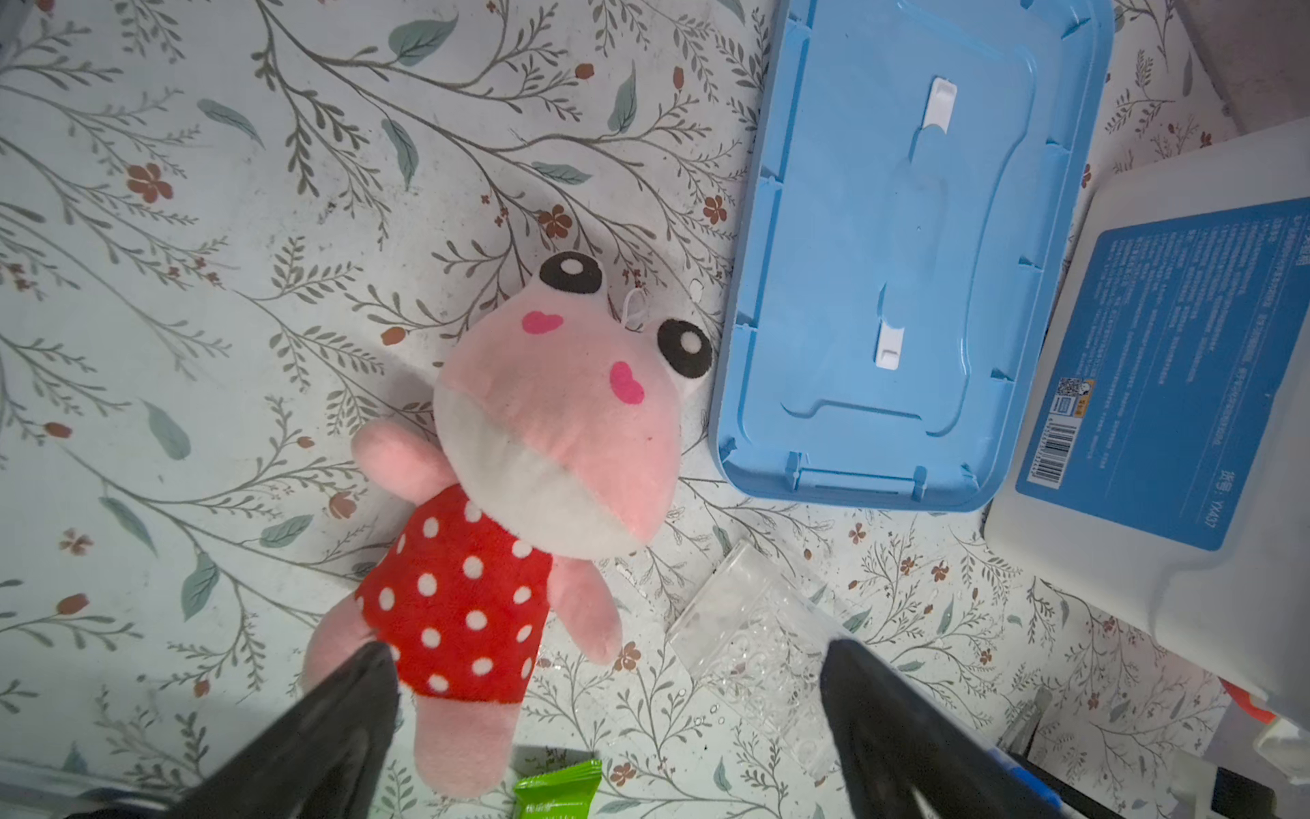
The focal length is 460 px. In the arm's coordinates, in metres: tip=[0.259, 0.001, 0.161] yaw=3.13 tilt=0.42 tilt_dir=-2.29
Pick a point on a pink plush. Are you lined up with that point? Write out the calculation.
Pink plush: pixel (546, 426)
Going straight down, the gripper lands at: (551, 518)
Error right in the image: about -0.002 m
Error up in the image: about 0.034 m
Image right, in the arm's axes = (cos(yaw), sin(yaw)) = (cos(3.13), sin(3.13)) = (-1.000, 0.012)
Image up, in the arm's axes = (-sin(yaw), cos(yaw)) = (-0.012, -1.000)
Move = error right * image right + error up * image up = -0.002 * (-1.000, 0.012) + 0.034 * (-0.012, -1.000) = (0.002, -0.034) m
Target = tip + move = (0.259, 0.001) + (0.002, -0.034) = (0.261, -0.033) m
Length of the move = sqrt(0.002^2 + (-0.034)^2) = 0.034 m
Lined up (within 0.02 m)? 0.034 >= 0.02, so no
